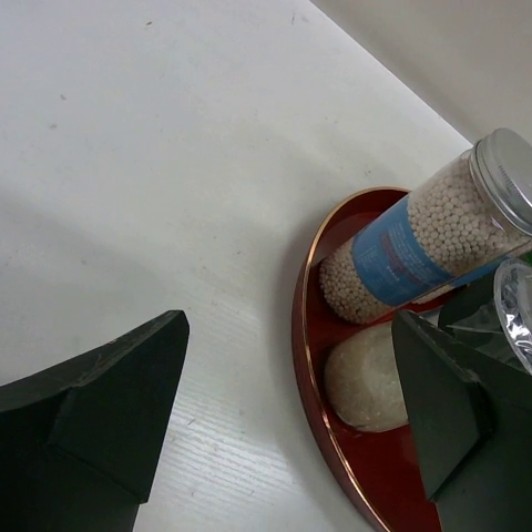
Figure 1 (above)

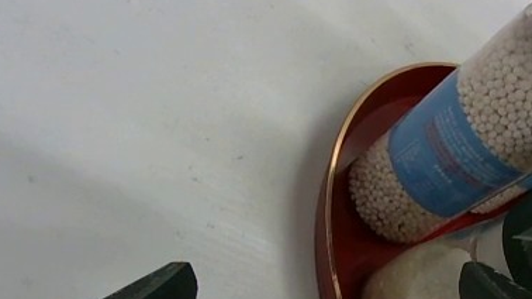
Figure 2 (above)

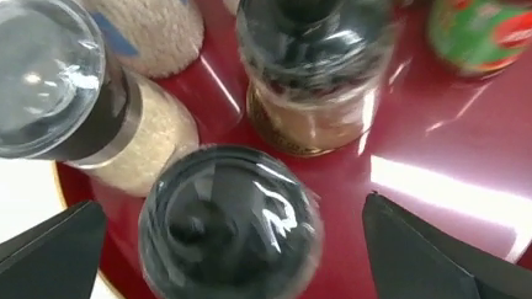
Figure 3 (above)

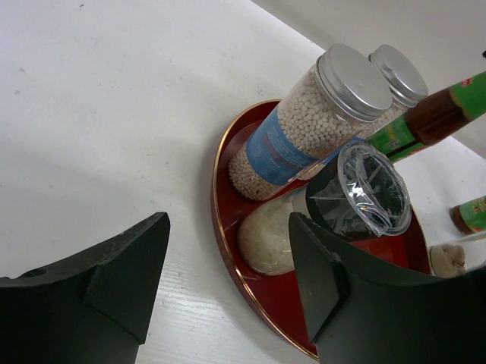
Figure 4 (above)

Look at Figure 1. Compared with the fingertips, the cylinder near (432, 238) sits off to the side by 0.075 metres right.
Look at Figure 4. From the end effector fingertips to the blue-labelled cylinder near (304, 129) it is 0.100 metres.
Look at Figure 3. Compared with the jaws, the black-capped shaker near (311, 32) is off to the right.
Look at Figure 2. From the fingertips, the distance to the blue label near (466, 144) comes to 0.111 metres.
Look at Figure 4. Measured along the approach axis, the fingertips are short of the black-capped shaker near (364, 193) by 0.021 metres.
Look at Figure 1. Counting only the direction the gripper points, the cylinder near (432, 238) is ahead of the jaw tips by 0.079 metres.
